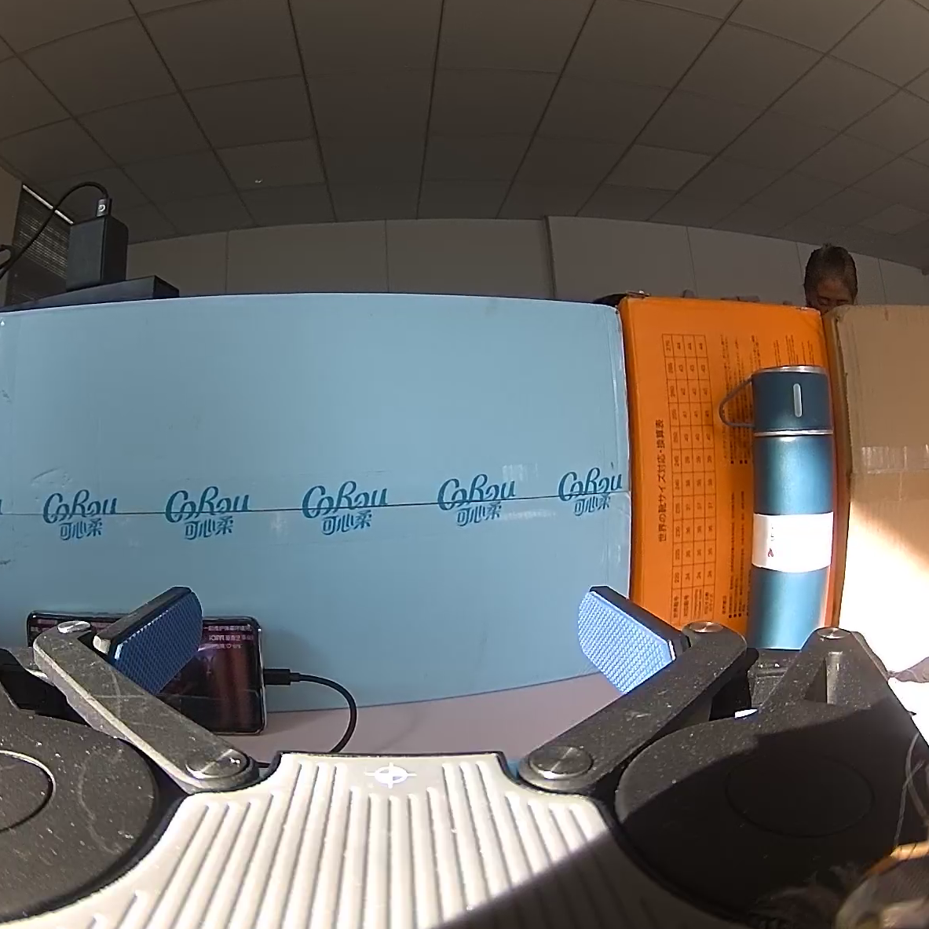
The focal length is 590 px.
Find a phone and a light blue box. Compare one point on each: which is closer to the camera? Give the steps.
Phone: at (220, 692), depth ≈ 32.5 cm
Light blue box: at (399, 479), depth ≈ 37.3 cm
Depths: 32.5 < 37.3
Closer: phone
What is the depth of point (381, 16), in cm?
187.0
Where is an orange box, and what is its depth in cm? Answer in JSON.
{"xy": [687, 352], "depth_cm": 40.5}
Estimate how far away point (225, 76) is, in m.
2.21
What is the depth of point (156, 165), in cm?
293.5
